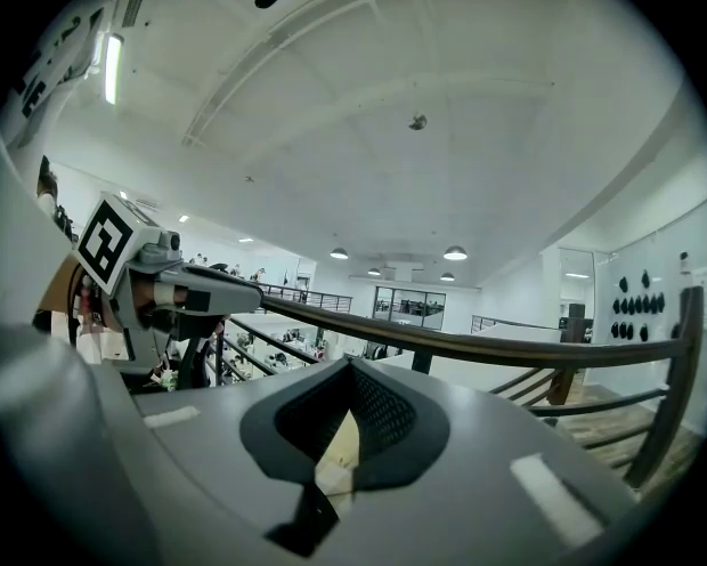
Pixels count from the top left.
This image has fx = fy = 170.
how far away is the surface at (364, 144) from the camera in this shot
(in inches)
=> about 92.2 in
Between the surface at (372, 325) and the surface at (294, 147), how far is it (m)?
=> about 3.409 m
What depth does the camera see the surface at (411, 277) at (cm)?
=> about 611.9 cm
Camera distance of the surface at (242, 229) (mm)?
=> about 4288 mm
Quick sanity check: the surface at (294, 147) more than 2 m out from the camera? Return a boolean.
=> true
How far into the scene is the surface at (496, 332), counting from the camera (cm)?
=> about 148.7 cm
